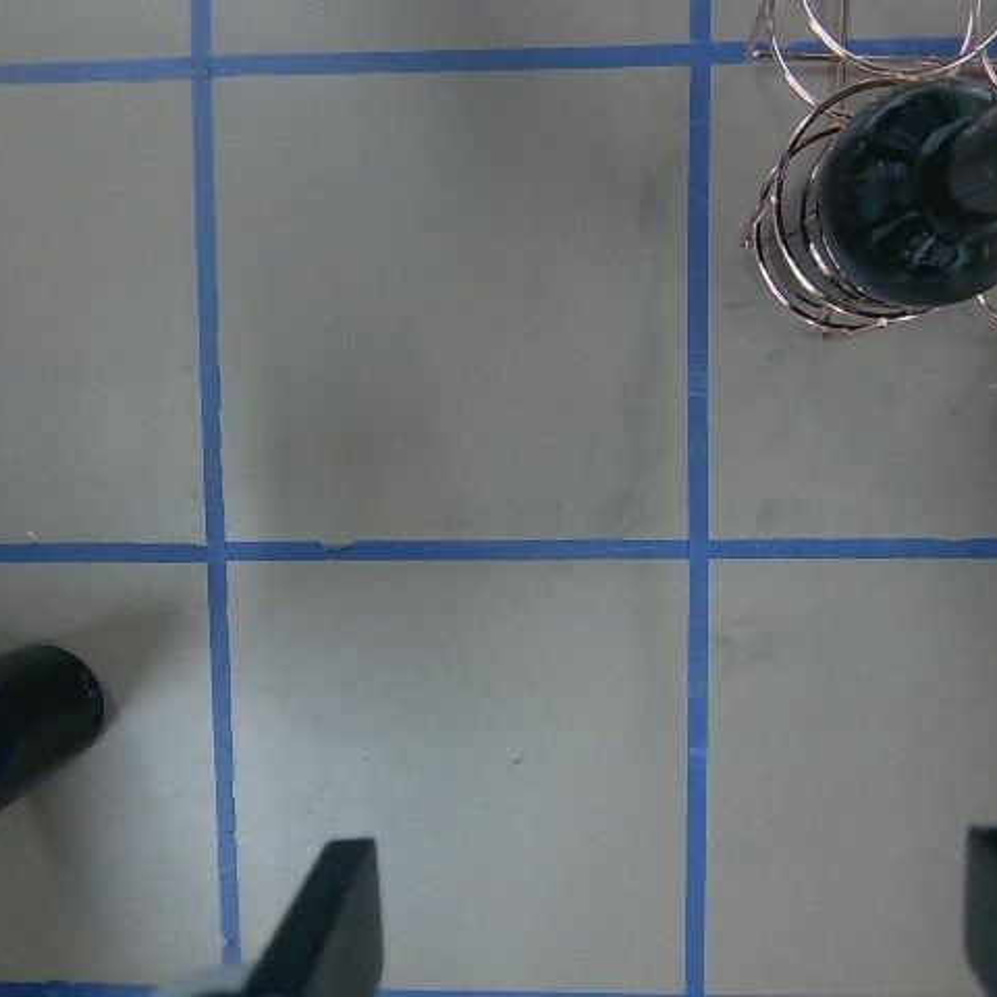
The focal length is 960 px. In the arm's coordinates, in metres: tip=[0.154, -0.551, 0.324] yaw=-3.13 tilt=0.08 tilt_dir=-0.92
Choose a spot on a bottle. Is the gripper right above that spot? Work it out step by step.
Bottle: at (944, 177)
Where the gripper would land: (652, 596)
Offset right in the picture ≈ 0.081 m
Offset up in the picture ≈ 0.142 m
Picture right, in the arm's axes = (cos(yaw), sin(yaw)) = (cos(-3.13), sin(-3.13)) = (-1.000, -0.012)
Picture up, in the arm's axes = (-sin(yaw), cos(yaw)) = (0.012, -1.000)
Move = offset right × picture right + offset up × picture up = 0.081 × (-1.000, -0.012) + 0.142 × (0.012, -1.000) = (-0.079, -0.143) m
Goal = tip + move = (0.154, -0.551) + (-0.079, -0.143) = (0.075, -0.694) m
Distance to move = √((-0.079)² + (-0.143)²) = 0.163 m
Lined up (within 0.02 m)? 0.163 ≥ 0.02, so no
